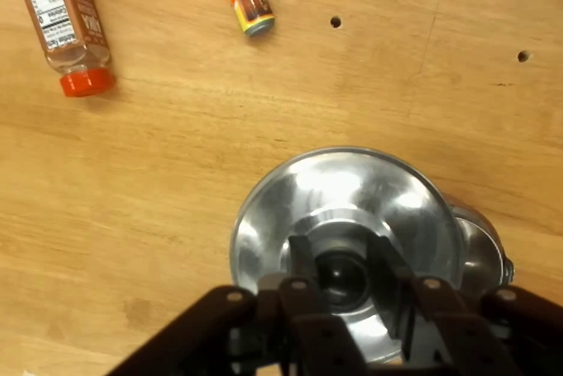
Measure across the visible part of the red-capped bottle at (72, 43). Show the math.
Actual size ≈ 5.4 cm
Endpoints: (43, 53), (104, 33)
Apparent size = √((104 − 43)² + (53 − 33)²) = 64 px
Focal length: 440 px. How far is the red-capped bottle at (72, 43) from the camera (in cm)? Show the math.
Depth = focal length × actual size / apparent size = 440 × 5.4 / 64 = 37.1 cm
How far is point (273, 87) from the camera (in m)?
0.400
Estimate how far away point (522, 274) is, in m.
0.417
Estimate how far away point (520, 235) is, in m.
0.408
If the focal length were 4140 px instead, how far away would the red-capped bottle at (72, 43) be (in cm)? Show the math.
Depth = focal length × actual size / apparent size = 4140 × 5.4 / 64 = 349.3 cm
